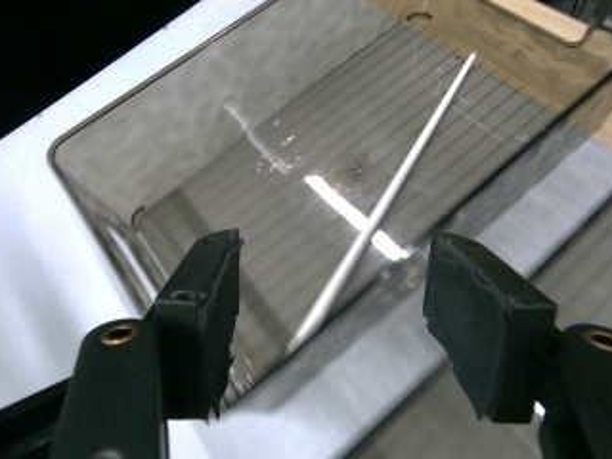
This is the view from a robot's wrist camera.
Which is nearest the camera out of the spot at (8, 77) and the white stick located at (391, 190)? white stick located at (391, 190)
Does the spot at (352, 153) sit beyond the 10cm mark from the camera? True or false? true
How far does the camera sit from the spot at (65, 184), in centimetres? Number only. 18.8
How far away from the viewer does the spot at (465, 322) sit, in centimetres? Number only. 8.3
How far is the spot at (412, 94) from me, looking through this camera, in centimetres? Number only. 27.3
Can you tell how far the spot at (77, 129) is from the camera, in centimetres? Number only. 20.3
